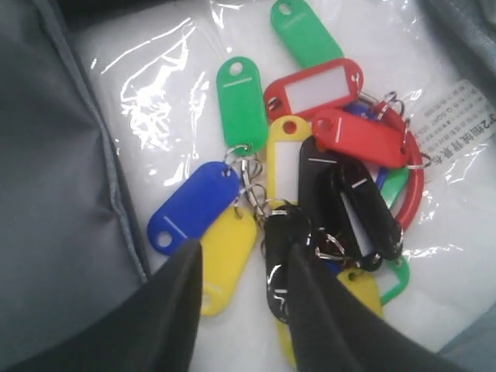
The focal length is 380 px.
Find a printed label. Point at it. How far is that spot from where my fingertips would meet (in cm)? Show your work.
Where the fingertips would meet: pixel (245, 270), depth ≈ 12.0 cm
Printed label: pixel (465, 116), depth ≈ 17.9 cm
Ahead = object depth - fingertip depth = 17.9 - 12.0 = 5.9 cm
Right of the fingertips ≈ 10.2 cm
Down from the fingertips ≈ -5.6 cm
Total distance = sqrt(ahead^2 + right^2 + down^2) = sqrt(5.9^2 + 10.2^2 + (-5.6)^2) = 13.0 cm
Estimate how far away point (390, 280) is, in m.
0.173
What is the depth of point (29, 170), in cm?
14.4
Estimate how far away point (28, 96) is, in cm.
14.1
